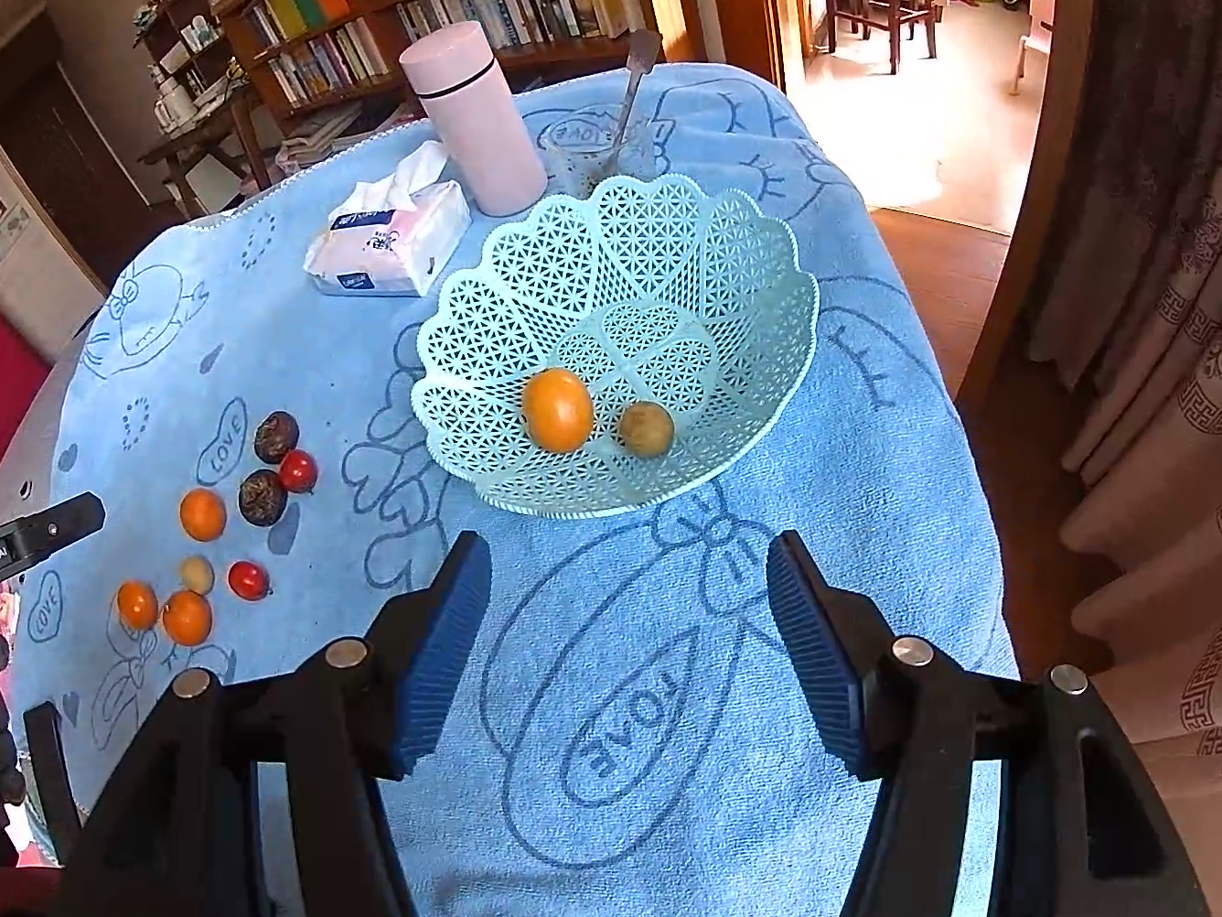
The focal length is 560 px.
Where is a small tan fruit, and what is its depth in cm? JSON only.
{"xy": [647, 429], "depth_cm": 27.4}
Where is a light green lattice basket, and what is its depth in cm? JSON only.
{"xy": [723, 251], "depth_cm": 31.7}
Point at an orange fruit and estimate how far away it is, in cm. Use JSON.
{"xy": [558, 411], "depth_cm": 28.3}
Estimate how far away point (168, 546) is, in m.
0.34
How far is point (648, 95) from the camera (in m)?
0.46
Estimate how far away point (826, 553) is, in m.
0.23
